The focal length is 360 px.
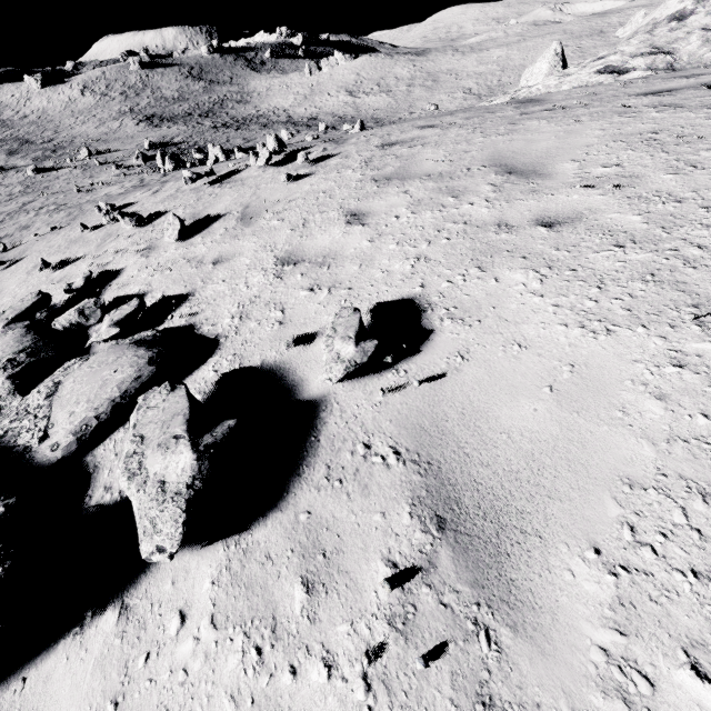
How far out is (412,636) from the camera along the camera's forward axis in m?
1.50

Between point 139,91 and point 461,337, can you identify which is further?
point 139,91

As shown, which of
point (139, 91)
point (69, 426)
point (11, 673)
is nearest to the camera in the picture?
point (11, 673)

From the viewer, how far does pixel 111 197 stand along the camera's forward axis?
1441 cm

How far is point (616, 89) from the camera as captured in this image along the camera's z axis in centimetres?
600

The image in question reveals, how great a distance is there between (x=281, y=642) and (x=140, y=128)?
7337 centimetres

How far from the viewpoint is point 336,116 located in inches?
1976

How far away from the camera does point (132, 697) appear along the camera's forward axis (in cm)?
169

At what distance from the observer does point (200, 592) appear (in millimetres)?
1924

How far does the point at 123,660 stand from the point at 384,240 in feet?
12.8

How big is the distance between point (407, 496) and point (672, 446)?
1.30m

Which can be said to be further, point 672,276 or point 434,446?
point 672,276

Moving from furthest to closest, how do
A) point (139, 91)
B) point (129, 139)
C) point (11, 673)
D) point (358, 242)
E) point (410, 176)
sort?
point (139, 91) > point (129, 139) > point (410, 176) > point (358, 242) > point (11, 673)

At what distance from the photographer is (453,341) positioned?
2.61m

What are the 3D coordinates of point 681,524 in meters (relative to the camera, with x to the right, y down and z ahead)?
(1.36, 0.71, 1.49)

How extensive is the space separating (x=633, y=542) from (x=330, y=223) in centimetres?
440

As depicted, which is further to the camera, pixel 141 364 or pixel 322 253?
pixel 322 253

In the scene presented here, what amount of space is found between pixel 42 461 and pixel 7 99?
117547mm

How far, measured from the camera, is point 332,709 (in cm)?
142

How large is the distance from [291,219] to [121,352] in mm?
3049

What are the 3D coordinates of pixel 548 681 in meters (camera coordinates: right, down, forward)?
(0.70, 1.19, 1.29)

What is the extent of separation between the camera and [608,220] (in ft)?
10.0

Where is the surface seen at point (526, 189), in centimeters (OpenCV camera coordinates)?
(185, -180, 386)
